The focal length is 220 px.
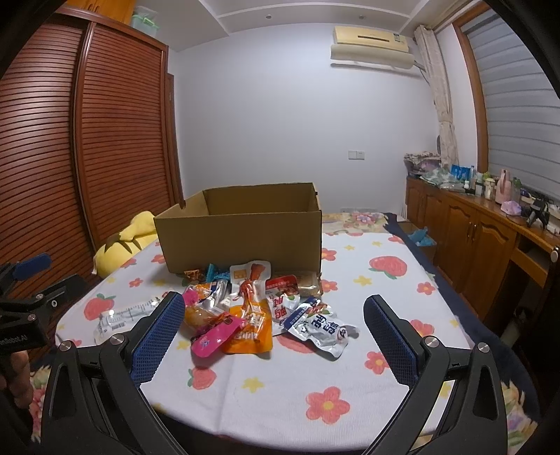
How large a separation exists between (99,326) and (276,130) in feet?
7.195

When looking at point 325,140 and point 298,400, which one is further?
point 325,140

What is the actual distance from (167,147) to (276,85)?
4.385 ft

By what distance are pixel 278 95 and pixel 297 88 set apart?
0.215m

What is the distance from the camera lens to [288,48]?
65.28 inches

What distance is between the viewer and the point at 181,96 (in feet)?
6.543

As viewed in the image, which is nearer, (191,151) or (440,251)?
(440,251)

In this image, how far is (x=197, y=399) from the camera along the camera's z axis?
0.169 m

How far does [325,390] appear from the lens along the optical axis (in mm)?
177

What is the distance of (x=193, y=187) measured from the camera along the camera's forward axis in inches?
94.94

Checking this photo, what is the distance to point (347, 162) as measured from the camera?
2065 millimetres

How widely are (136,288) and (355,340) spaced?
15.89 inches

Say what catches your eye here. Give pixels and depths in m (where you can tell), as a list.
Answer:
- wooden sideboard (483,238)
- white-and-blue packet (324,327): 0.242 m
- orange pouch (250,324): 0.255 m
- floral tablecloth (298,385): 0.188 m

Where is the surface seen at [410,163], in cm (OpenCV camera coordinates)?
(142.4, -71.6, 185.6)

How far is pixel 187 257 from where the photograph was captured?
0.389 metres

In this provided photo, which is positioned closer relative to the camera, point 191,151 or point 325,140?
point 325,140

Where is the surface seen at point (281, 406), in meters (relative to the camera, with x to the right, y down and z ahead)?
(0.007, 0.176, 0.165)

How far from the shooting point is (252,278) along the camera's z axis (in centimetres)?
34.6
